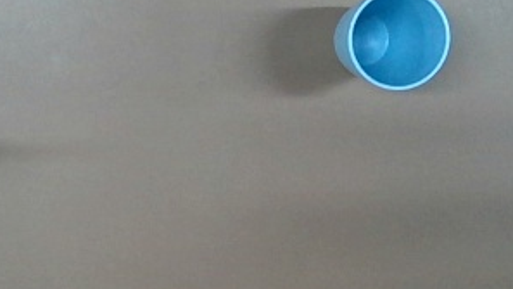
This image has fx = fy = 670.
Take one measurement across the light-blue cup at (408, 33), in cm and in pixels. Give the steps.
Physical size ~ 8.5 cm
Edges: (344, 66), (446, 15)
Apparent size = sqrt((446 - 344)**2 + (66 - 15)**2) = 114 px
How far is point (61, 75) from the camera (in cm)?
61.6
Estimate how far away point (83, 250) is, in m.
0.641
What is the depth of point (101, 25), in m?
0.610
